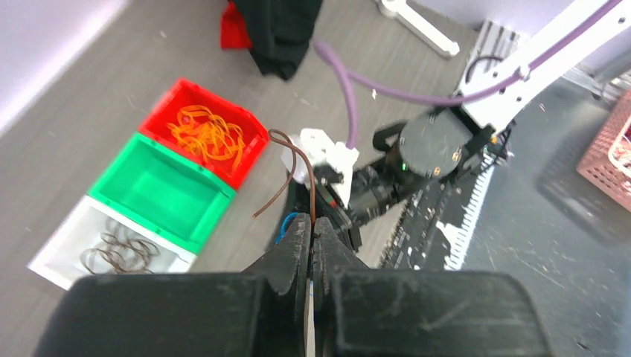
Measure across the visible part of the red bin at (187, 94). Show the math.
Real span ≈ 18.5 cm
Opposite edges: (160, 101), (256, 159)
Apparent span = √((256 - 160)² + (159 - 101)²) = 112 px
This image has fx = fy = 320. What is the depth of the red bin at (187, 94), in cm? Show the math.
Depth = focal length × real span / apparent span = 320 × 18.5 / 112 = 52.9 cm
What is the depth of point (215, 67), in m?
0.654
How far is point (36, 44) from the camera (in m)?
0.575
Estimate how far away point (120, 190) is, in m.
0.536
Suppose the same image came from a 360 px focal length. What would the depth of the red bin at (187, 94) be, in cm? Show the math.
Depth = focal length × real span / apparent span = 360 × 18.5 / 112 = 59.5 cm
